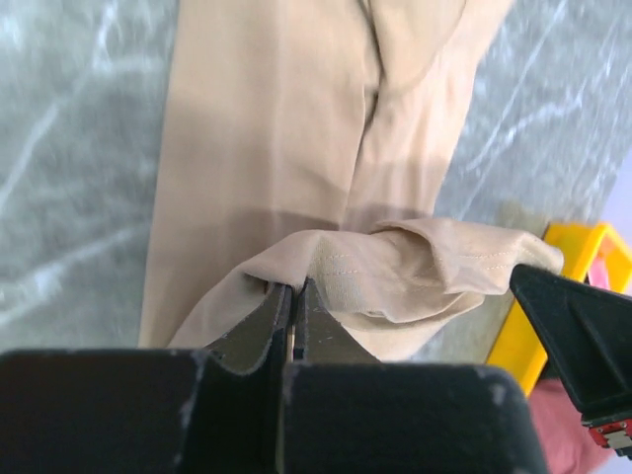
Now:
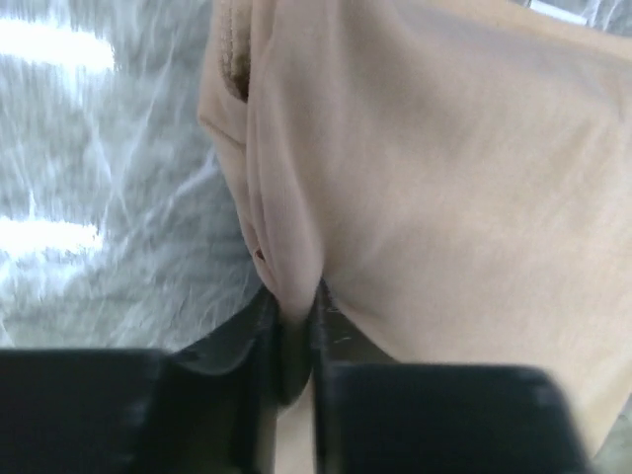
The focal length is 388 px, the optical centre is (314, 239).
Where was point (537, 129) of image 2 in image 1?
out of view
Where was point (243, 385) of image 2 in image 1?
on the gripper
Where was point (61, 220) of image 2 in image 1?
out of view
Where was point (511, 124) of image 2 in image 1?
out of view
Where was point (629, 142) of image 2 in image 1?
out of view
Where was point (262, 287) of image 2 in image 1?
on the gripper
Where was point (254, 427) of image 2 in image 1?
on the gripper
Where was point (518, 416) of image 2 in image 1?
on the gripper
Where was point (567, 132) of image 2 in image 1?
out of view
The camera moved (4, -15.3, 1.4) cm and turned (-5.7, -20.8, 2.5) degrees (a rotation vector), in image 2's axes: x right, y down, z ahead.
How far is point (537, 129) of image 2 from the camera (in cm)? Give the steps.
Same point in image 1: out of view, so can't triangulate
Depth by eye ≈ 15.0 cm
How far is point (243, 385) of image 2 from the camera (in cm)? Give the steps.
Same point in image 1: it moves with the camera, so can't triangulate
Depth by eye ≈ 6.2 cm
